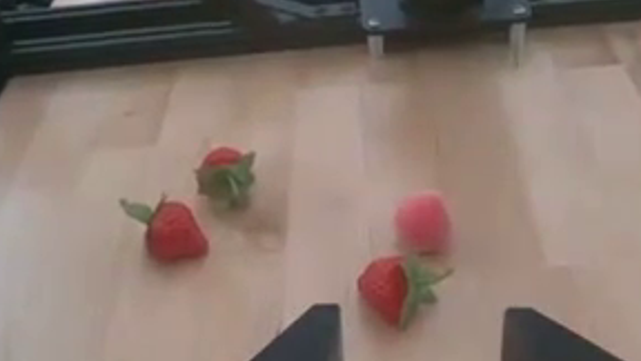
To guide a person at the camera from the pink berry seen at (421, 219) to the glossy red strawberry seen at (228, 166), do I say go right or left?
Left.
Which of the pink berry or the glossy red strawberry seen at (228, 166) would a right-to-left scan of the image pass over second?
The glossy red strawberry.
